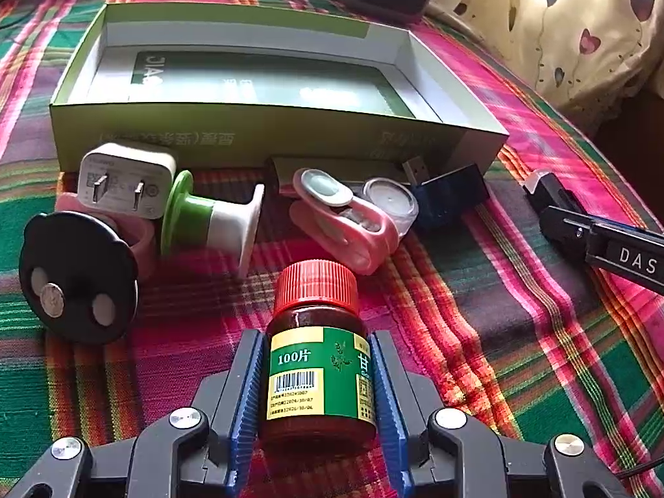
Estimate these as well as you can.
**In the camera view, which way is the plaid cloth seen at (x=507, y=353) from the green box seen at (x=233, y=86): left or right?
Options: left | right**
right

**To get to the plaid cloth seen at (x=507, y=353), must the small brown medicine bottle move right or left in the picture?
Options: left | right**
right

**Look at the plaid cloth seen at (x=507, y=353). Is the green box seen at (x=233, y=86) farther from the camera than that, or closer?
Options: closer | farther**
farther

**Is the small brown medicine bottle narrow enough relative to a 1 cm gripper opening?
Options: Yes | No**
No

**Relative to where the green box seen at (x=233, y=86) is, is the small brown medicine bottle farther from the lens or closer to it?
Options: farther | closer**
closer

